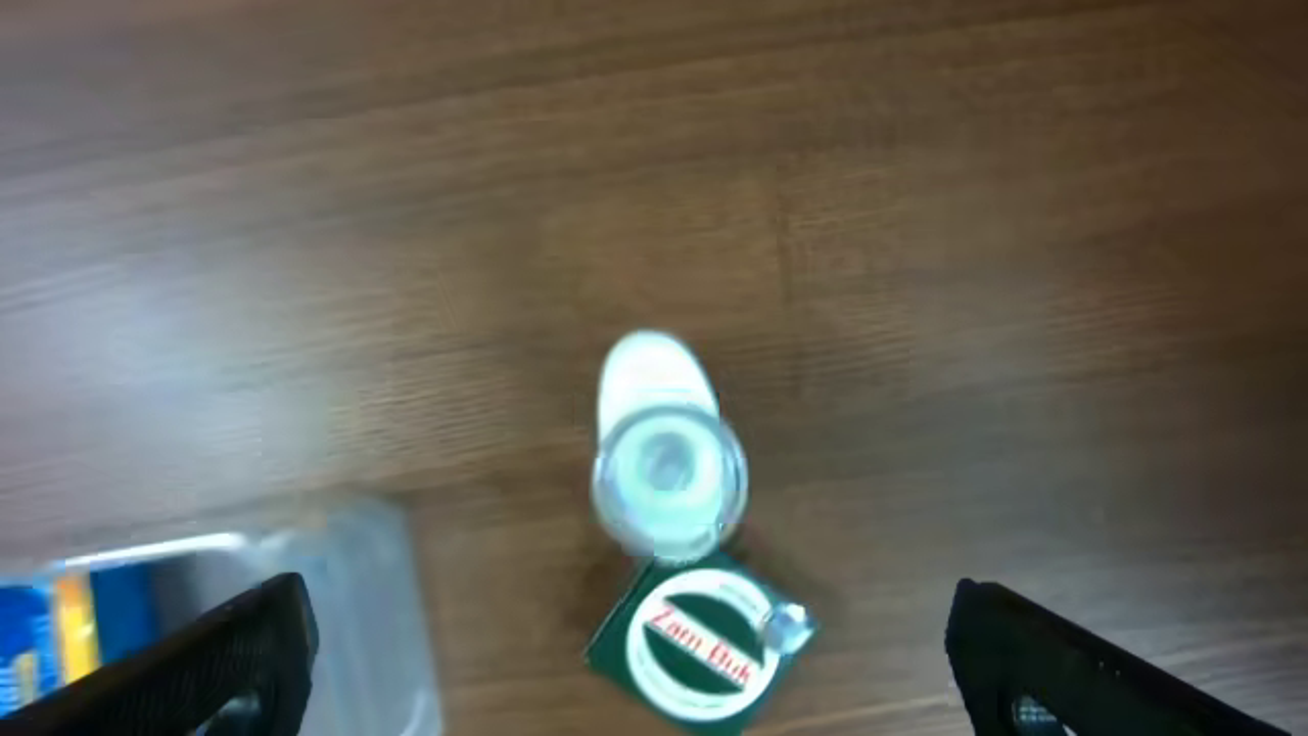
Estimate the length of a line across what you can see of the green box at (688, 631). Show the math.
True span ≈ 6.5 cm
Opposite edges: (627, 590), (773, 688)
Apparent span = sqrt((773 - 627)^2 + (688 - 590)^2) = 176 px
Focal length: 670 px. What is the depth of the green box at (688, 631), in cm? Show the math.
Distance = focal length * true span / apparent span = 670 * 6.5 / 176 = 24.7 cm
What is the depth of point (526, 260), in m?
0.271
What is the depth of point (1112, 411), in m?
0.269
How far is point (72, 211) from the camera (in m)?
0.272
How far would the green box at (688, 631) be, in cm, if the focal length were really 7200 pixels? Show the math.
Distance = focal length * true span / apparent span = 7200 * 6.5 / 176 = 265.9 cm
